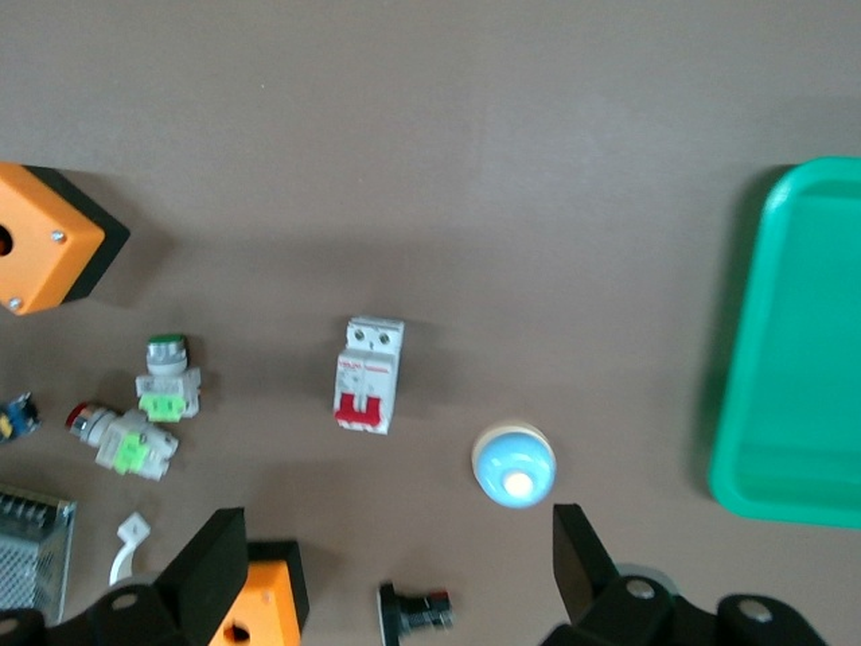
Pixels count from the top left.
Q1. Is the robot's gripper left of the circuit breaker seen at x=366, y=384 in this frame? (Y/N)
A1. N

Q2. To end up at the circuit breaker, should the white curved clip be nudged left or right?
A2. Right

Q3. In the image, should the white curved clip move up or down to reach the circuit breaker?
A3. Up

